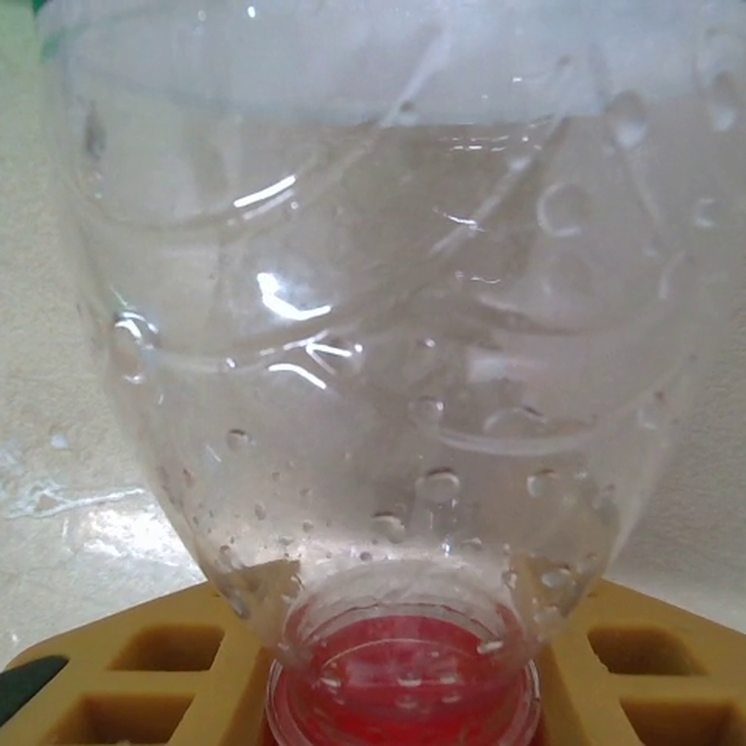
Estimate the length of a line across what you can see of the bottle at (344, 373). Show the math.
Physical size ≈ 11.4 cm
Edges: (103, 373), (700, 373)
Size in pixels = 700 - 103 = 597 px
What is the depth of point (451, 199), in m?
0.11
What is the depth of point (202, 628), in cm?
7.2
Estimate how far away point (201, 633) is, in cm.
7.2
